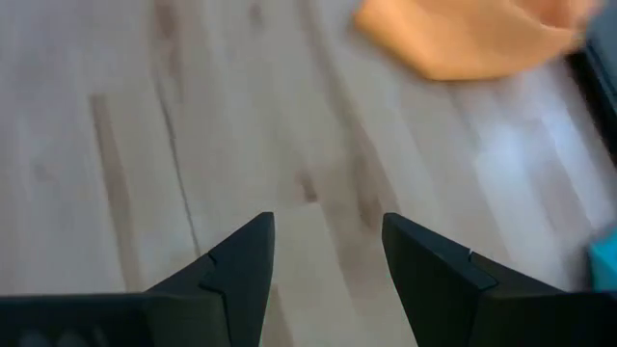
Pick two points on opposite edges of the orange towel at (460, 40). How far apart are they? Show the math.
Physical size ≈ 15.8 cm
Opposite edges: (375, 40), (581, 40)
Apparent size = 581 − 375 = 206 px
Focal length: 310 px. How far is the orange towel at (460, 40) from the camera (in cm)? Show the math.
Depth = focal length × physical size / apparent size = 310 × 15.8 / 206 = 23.8 cm
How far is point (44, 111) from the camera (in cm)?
20.0
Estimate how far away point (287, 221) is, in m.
0.214
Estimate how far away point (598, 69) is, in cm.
28.2
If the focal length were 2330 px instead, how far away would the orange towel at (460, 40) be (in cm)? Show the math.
Depth = focal length × physical size / apparent size = 2330 × 15.8 / 206 = 178.7 cm
